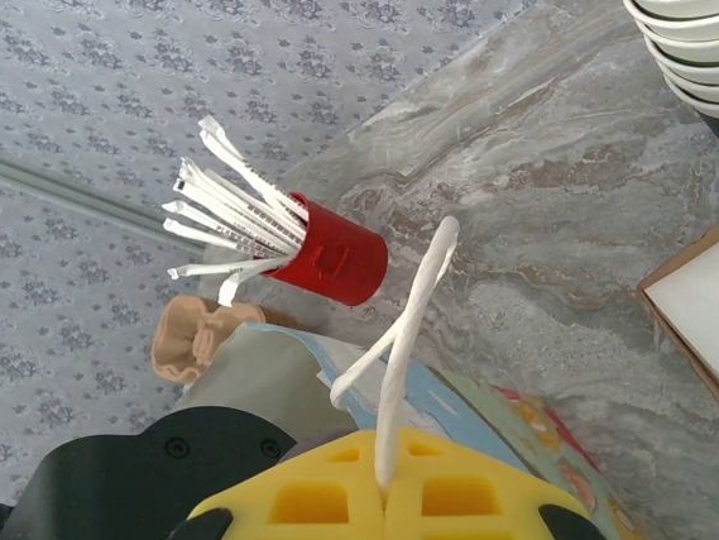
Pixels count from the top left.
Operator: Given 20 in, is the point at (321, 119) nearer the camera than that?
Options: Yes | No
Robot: No
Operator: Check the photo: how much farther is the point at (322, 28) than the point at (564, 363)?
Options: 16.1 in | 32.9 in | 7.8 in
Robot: 7.8 in
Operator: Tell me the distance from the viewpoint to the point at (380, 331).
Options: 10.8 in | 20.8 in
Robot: 20.8 in
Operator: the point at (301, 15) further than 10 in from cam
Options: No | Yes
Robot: Yes
